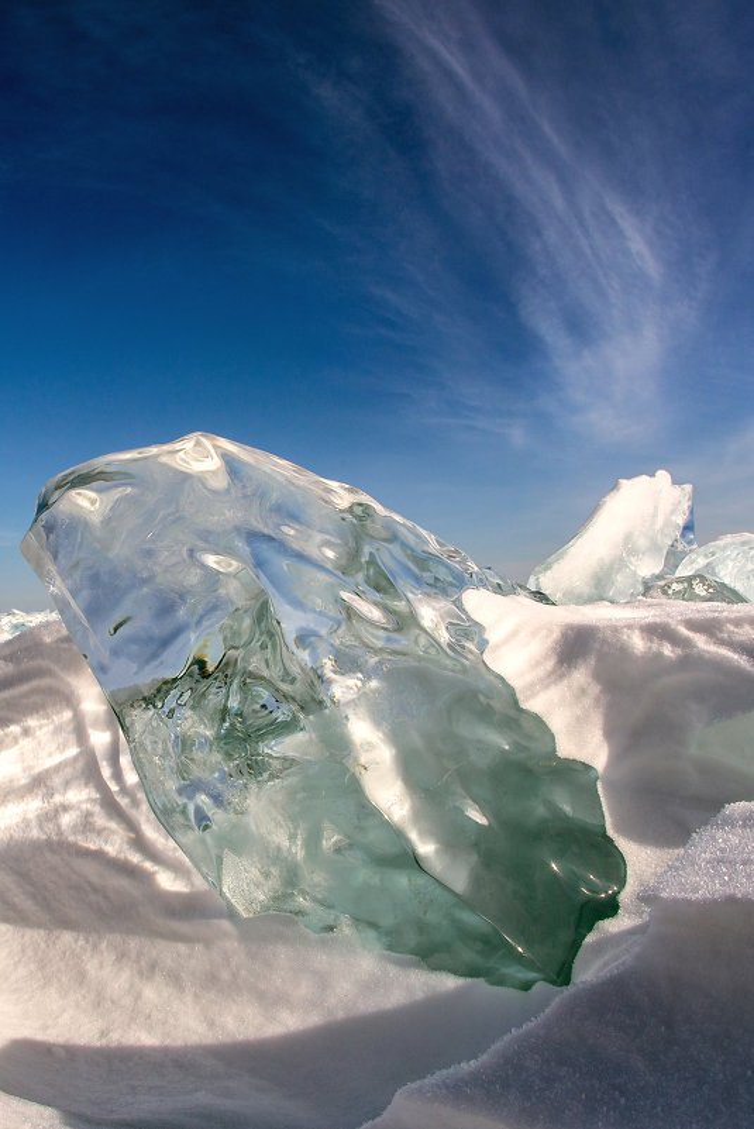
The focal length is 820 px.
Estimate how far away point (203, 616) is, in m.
0.80
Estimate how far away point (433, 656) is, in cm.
83.4
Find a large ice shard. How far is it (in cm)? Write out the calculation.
Position in the image: (323, 709)
Opposite edges: (78, 468), (572, 954)
Span in the image = sqrt((572 - 78)^2 + (954 - 468)^2) = 693 px
True span: about 68.0 cm
Distance from the camera = focal length * true span / span in the image = 820 * 68.0 / 693 = 80.5 cm
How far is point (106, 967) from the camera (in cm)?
84.1
